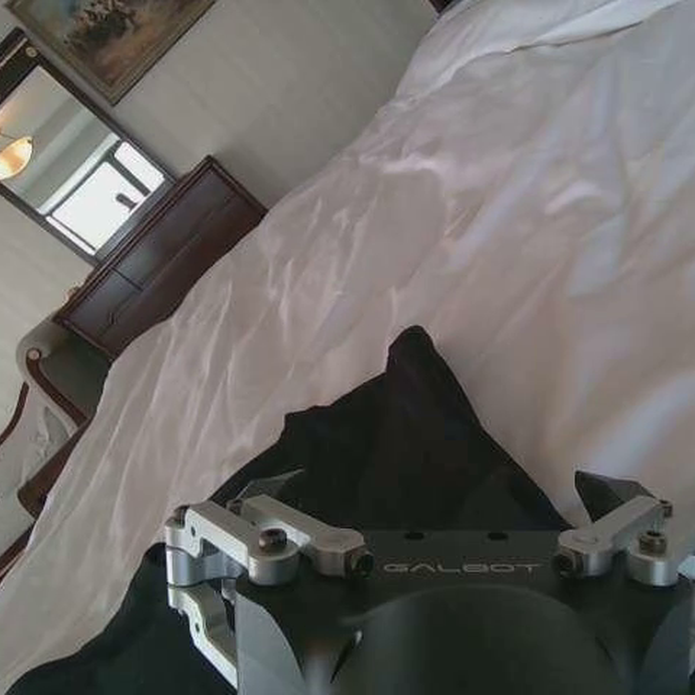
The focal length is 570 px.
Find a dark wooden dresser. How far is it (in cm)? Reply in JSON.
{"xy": [142, 281], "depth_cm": 286.8}
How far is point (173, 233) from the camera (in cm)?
283.7
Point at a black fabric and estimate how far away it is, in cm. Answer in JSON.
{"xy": [400, 455], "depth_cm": 34.2}
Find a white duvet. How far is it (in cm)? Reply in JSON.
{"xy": [618, 201], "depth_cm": 37.8}
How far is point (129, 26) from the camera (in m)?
2.923
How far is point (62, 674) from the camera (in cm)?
43.8
